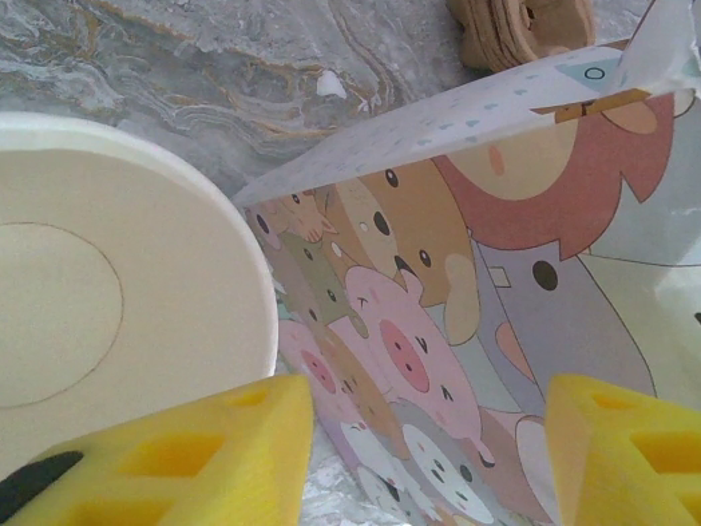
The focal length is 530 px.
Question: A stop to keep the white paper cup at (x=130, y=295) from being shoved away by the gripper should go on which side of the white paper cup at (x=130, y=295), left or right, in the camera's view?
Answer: Left

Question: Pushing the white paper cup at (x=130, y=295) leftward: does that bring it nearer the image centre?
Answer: No

